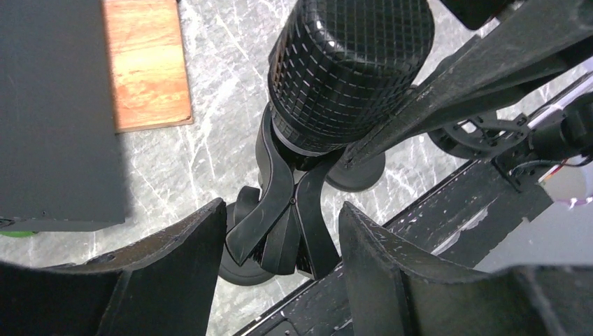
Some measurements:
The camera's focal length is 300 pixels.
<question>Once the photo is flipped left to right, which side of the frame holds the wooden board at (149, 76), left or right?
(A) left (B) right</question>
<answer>B</answer>
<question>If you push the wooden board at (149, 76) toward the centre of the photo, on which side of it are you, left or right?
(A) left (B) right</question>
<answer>A</answer>
